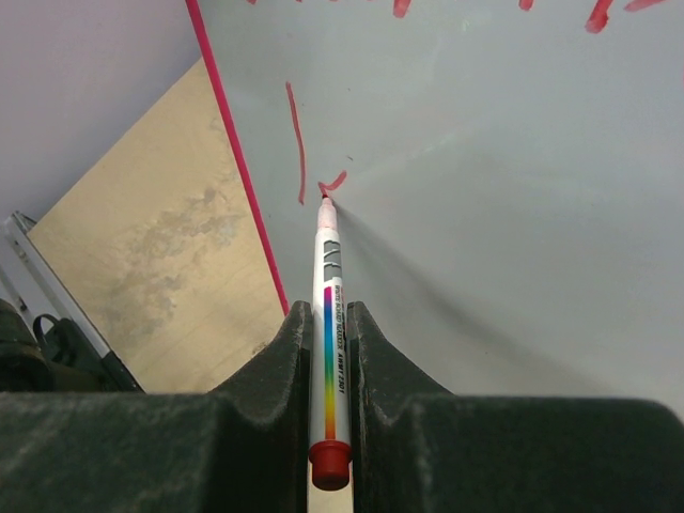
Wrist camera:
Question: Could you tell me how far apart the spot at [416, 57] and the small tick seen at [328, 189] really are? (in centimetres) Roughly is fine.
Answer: 8 centimetres

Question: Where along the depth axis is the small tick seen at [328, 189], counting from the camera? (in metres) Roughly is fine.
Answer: 0.21 metres

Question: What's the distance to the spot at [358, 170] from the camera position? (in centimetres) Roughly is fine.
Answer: 19 centimetres

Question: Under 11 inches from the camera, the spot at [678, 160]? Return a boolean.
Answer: true

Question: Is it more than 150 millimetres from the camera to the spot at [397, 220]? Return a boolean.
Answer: true

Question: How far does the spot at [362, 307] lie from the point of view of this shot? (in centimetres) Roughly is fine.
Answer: 14 centimetres

